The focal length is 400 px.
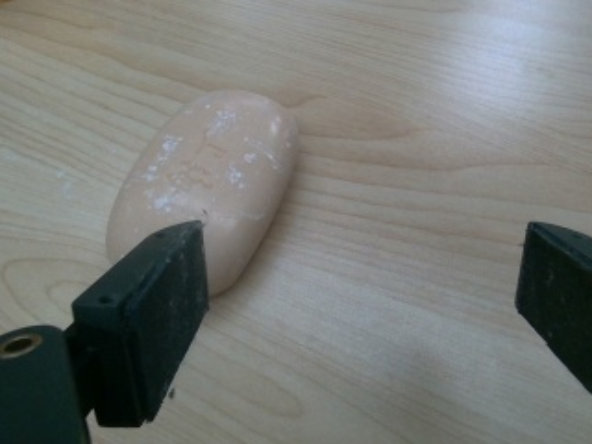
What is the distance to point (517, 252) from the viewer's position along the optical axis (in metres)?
0.15

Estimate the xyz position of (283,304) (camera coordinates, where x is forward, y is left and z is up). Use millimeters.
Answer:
(149, 4, -30)

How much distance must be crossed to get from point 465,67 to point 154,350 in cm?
20.1

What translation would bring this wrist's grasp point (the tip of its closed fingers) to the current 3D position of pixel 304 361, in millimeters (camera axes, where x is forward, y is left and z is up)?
(27, 15, -42)

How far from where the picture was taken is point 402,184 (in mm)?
171

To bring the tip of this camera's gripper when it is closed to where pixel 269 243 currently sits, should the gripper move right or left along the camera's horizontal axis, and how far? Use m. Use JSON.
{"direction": "left", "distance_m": 0.029}

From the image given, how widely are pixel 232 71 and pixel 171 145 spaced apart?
76mm

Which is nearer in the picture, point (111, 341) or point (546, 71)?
point (111, 341)

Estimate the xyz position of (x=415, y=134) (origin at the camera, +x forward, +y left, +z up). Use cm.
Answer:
(18.4, -5.6, 4.1)

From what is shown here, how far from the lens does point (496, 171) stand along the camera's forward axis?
0.17 meters

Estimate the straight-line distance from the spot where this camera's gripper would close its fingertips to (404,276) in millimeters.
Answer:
48

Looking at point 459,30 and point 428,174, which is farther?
point 459,30

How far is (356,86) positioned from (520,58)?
0.301 ft

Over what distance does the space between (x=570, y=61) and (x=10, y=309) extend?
28.0 centimetres

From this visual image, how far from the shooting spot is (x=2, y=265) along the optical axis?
0.16m

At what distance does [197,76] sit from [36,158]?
8.2cm

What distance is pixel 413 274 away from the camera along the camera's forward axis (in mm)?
151

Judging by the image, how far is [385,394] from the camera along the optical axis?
131 mm

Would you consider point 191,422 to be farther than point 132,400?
Yes

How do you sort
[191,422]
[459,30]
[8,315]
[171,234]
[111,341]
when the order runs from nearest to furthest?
[111,341] → [171,234] → [191,422] → [8,315] → [459,30]

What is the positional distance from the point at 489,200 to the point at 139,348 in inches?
5.79

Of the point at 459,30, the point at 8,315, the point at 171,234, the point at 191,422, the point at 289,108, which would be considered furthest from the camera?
the point at 459,30

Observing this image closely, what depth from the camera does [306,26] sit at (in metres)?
0.22

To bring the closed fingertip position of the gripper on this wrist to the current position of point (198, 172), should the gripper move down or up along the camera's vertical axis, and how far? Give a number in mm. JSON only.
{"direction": "up", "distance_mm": 24}

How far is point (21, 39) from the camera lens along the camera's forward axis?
0.23m

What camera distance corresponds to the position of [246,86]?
0.20 metres

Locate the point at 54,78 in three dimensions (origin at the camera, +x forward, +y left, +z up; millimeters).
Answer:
(213, 122, 73)
